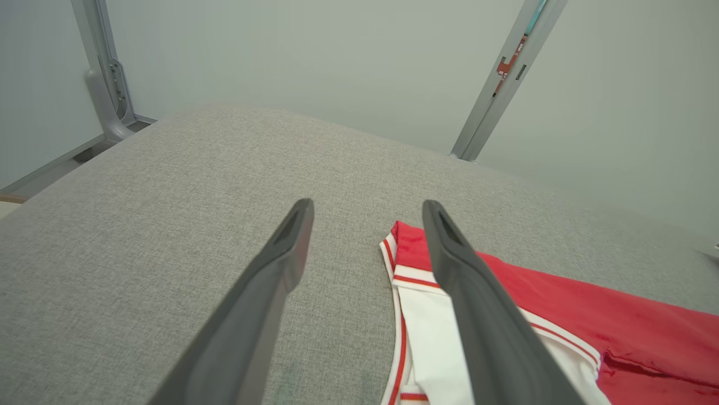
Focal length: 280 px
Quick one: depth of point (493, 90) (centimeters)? 65.4 cm.
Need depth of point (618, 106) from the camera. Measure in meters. 0.628 m.
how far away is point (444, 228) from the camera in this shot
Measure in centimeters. 8.8 cm.
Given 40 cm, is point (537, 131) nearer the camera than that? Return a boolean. False
